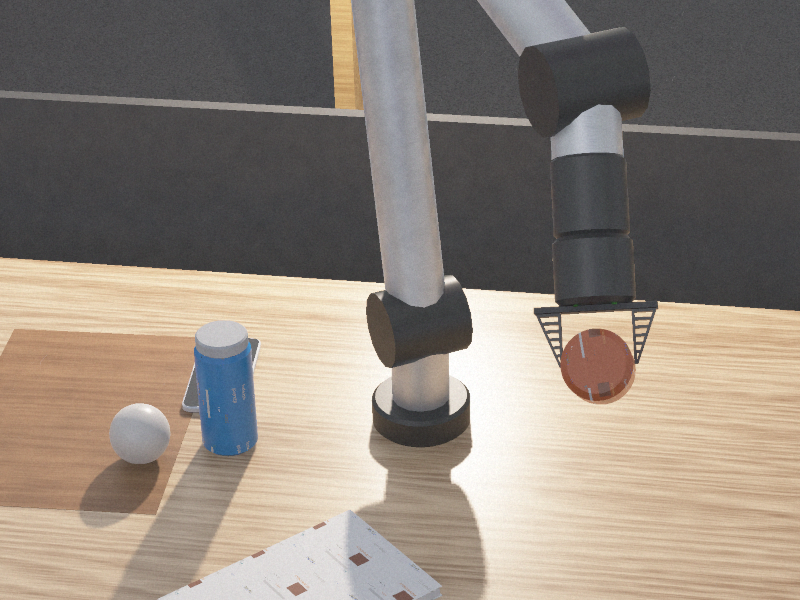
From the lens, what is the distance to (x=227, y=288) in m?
2.645

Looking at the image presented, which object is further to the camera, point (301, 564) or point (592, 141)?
point (301, 564)

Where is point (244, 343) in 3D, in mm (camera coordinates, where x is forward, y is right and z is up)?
(2278, -167, -47)

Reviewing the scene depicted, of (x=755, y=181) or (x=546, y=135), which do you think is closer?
(x=546, y=135)

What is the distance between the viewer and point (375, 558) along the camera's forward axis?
85.11 inches

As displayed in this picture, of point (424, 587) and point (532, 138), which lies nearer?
point (424, 587)

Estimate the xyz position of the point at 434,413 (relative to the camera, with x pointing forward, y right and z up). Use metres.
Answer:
(2.339, 0.038, -0.125)

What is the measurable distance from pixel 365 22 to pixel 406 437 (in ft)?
1.535

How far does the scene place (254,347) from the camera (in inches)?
98.87

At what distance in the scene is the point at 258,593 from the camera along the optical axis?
2.120 m

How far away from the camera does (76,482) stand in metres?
2.307

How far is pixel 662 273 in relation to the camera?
2.767 m

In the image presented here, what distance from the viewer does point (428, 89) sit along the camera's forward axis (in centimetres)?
488.2

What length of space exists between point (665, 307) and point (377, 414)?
0.431 meters

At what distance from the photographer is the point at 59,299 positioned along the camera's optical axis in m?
2.633

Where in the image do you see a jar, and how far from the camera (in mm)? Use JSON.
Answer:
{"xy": [225, 388], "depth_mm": 2287}

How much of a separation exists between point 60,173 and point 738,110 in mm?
2272

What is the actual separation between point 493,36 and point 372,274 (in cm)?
236.6
